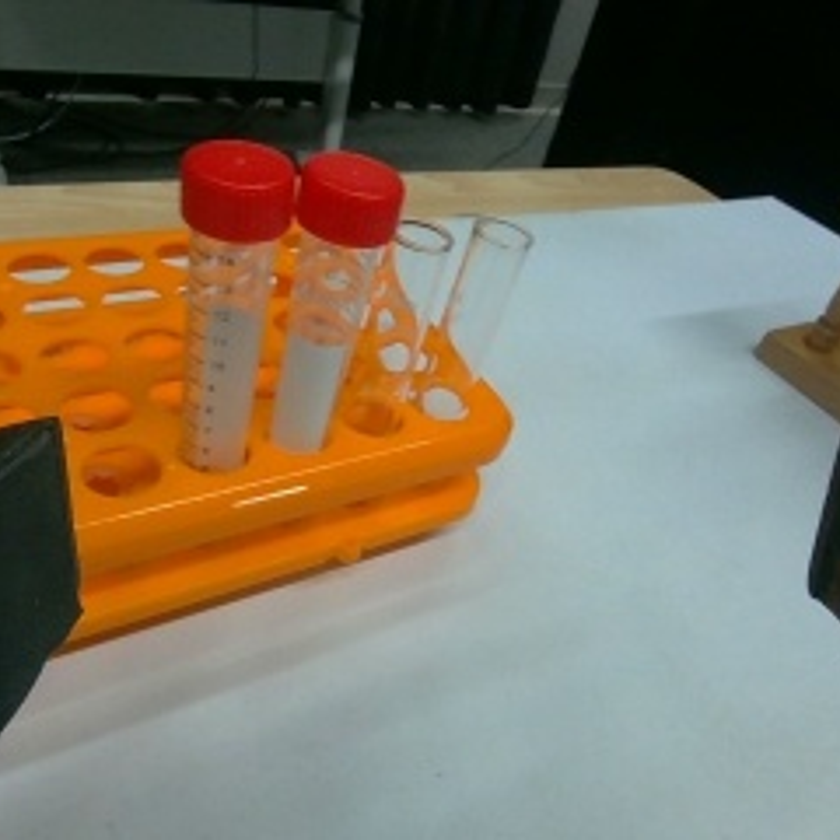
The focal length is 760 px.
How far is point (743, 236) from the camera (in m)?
0.493
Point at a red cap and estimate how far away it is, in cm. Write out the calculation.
Location: (232, 169)
Edges: (183, 190), (292, 190)
Size in the image = 292 - 183 = 109 px
True size ~ 1.9 cm
Distance from the camera = focal length * true size / size in the image = 760 * 1.9 / 109 = 13.2 cm
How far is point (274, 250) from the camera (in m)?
0.143
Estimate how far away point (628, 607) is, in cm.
23.7
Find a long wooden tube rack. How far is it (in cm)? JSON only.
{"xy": [817, 351], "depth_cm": 35.9}
